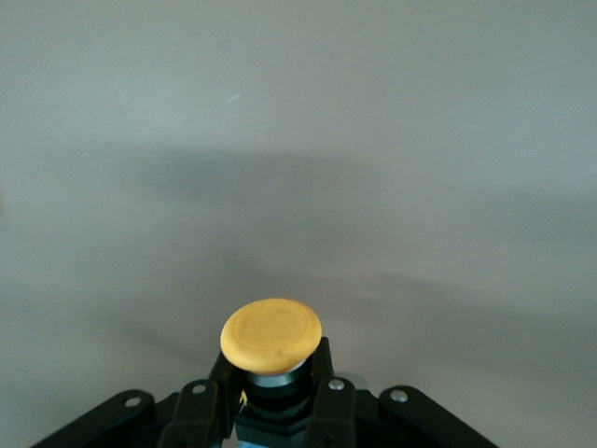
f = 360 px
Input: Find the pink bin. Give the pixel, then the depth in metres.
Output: I can't see the pink bin here.
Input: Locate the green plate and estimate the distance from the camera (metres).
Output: I can't tell, because I don't see any green plate.
